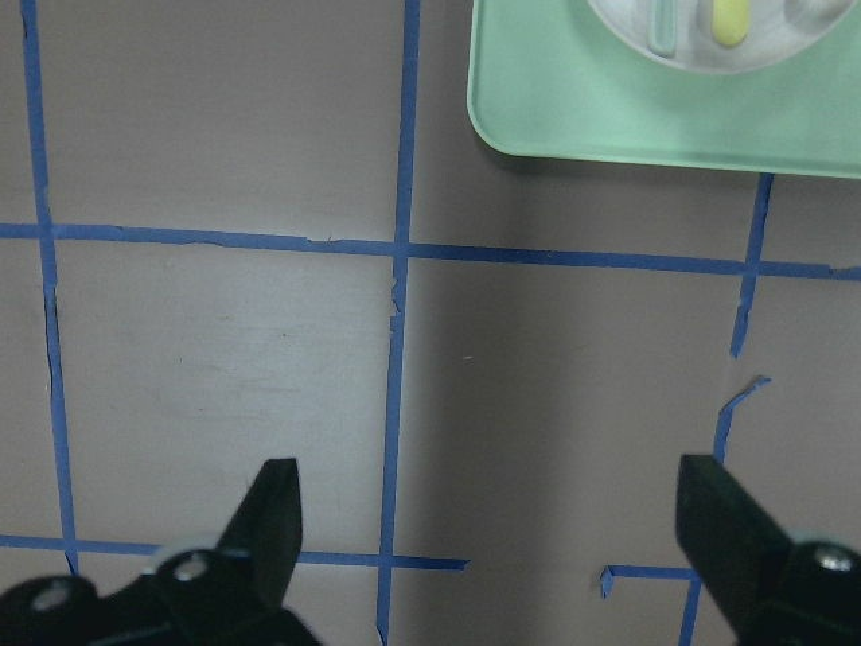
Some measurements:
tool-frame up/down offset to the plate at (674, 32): Up 17 cm
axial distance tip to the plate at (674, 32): 27 cm
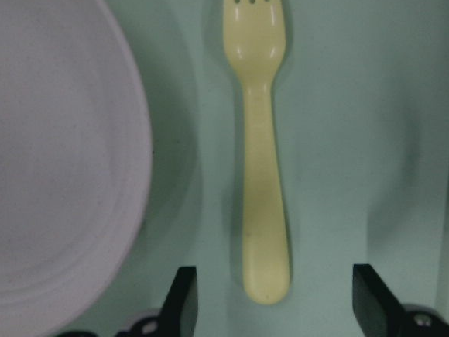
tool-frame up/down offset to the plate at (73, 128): Up 7 cm
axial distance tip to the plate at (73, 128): 1 cm
